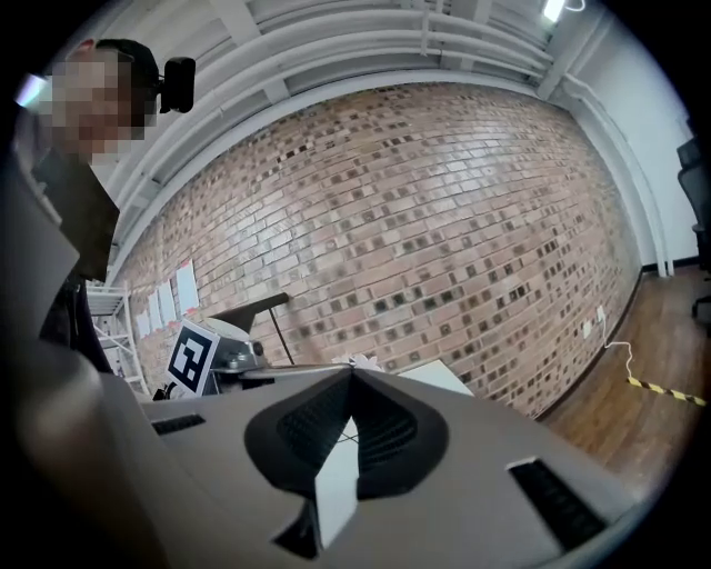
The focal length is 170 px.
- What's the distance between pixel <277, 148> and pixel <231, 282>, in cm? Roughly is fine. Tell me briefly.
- Pixel <277, 148> and pixel <231, 282> are 79 centimetres apart.
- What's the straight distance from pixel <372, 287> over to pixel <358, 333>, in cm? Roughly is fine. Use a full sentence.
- Measured point to point, pixel <372, 287> and pixel <358, 333> are 19 centimetres apart.
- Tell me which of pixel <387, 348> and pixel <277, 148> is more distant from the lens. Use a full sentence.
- Seen from the camera, of pixel <387, 348> and pixel <277, 148> the further one is pixel <277, 148>.
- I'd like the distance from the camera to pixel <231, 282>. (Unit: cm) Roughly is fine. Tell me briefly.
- The scene depth at pixel <231, 282> is 72 centimetres.
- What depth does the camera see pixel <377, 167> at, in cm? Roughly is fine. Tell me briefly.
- Pixel <377, 167> is at a depth of 69 centimetres.
